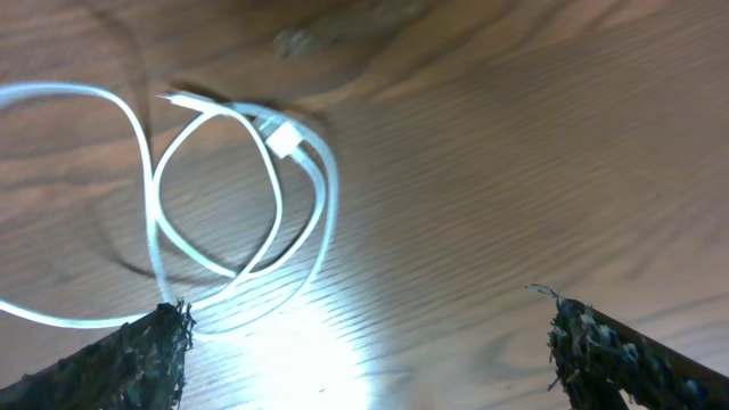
**Which of these two is further from the camera: the spot at pixel column 120, row 311, the spot at pixel column 633, row 215?**
the spot at pixel column 633, row 215

**Which of these two is further from the camera: the spot at pixel column 458, row 237, the spot at pixel column 660, row 366?**
the spot at pixel column 458, row 237

**Say the depth of the spot at pixel column 326, row 63. Report lengths in millimetres.**
207 millimeters

